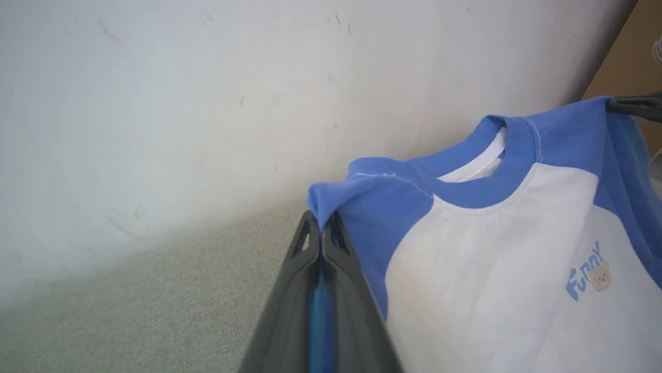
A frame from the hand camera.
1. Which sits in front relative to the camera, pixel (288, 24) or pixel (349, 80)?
pixel (288, 24)
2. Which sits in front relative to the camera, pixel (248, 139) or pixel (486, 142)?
pixel (486, 142)
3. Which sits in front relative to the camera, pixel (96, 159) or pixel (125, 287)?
pixel (125, 287)
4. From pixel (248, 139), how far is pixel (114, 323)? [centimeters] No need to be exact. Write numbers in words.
twenty-seven centimetres
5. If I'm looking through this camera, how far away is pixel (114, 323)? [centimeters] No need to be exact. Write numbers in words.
twenty-four centimetres
